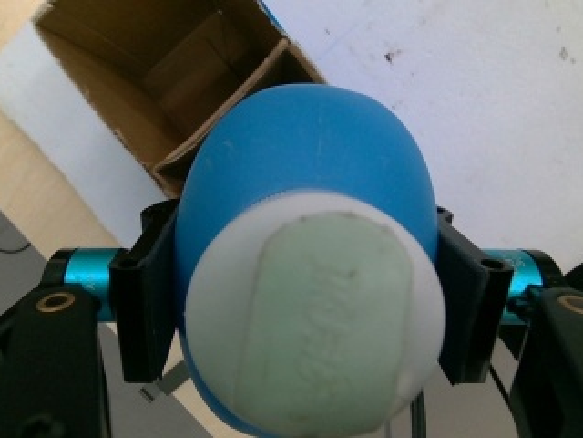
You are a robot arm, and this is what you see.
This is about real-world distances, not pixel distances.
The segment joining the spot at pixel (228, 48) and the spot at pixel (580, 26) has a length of 11.7 inches.
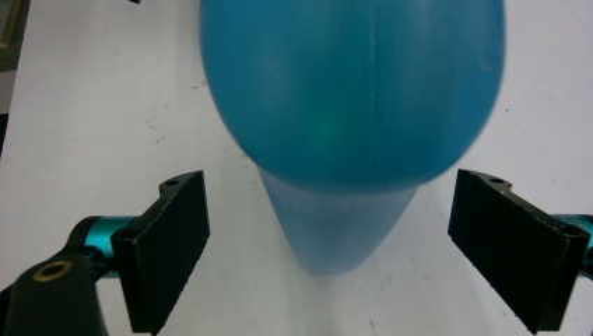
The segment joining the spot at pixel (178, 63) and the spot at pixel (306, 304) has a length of 8.4 inches.
